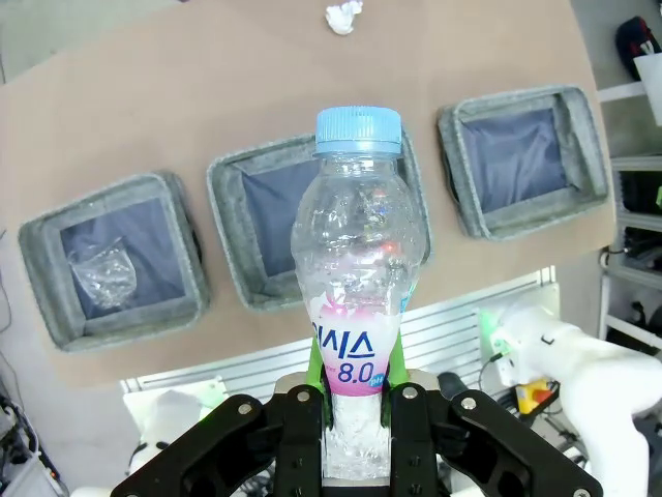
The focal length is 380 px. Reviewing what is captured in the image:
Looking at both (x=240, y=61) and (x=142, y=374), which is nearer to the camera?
(x=240, y=61)

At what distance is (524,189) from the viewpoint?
607 millimetres

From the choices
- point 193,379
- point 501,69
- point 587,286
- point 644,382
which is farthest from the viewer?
point 587,286

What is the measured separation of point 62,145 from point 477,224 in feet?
2.280

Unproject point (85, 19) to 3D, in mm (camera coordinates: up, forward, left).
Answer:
(1019, 1129, 1076)

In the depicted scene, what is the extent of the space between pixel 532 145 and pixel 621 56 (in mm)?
1741

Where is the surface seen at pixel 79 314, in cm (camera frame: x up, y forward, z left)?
(-10.4, 54.2, 44.2)

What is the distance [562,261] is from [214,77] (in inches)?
28.13

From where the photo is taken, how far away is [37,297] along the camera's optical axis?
1.511 feet

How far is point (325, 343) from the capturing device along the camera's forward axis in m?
0.113

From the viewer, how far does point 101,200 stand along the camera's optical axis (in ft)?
1.670

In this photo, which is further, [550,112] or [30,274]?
[550,112]

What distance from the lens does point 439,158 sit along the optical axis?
0.585 m

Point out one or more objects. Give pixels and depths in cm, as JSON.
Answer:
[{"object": "blue-capped bottle", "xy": [358, 228], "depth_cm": 10.8}]

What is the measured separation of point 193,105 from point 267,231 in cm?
23.1

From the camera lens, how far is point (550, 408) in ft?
2.708

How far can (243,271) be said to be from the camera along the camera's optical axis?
53.9cm

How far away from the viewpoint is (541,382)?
78.8cm
